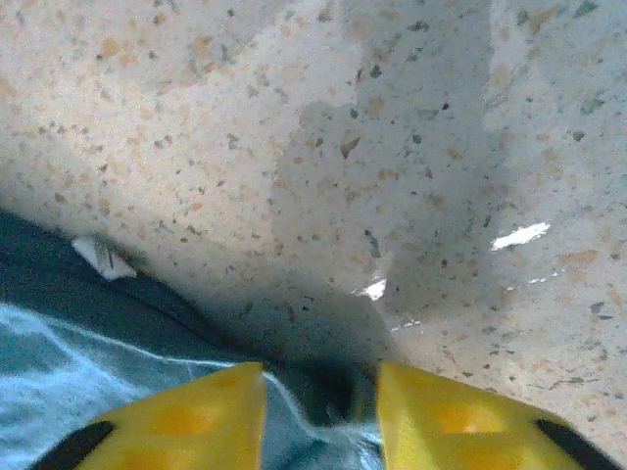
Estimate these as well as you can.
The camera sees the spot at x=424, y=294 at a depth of 96 millimetres.
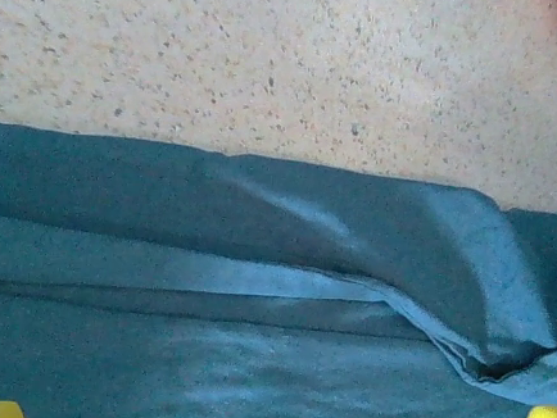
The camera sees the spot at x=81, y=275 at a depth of 224 millimetres.
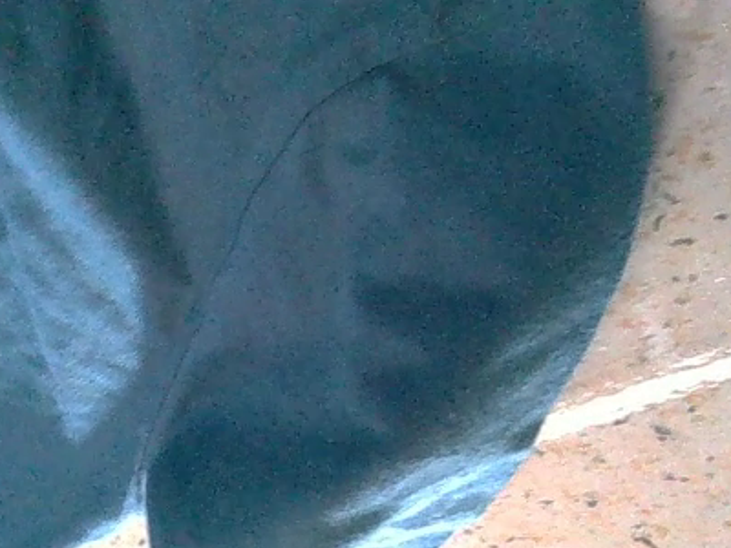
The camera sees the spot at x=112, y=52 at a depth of 165 millimetres.
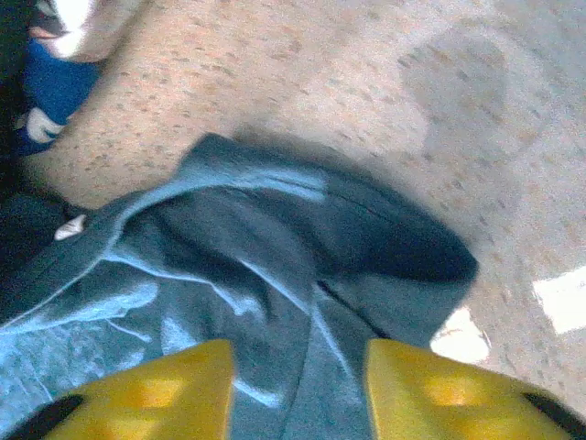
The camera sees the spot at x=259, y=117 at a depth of 142 millimetres.
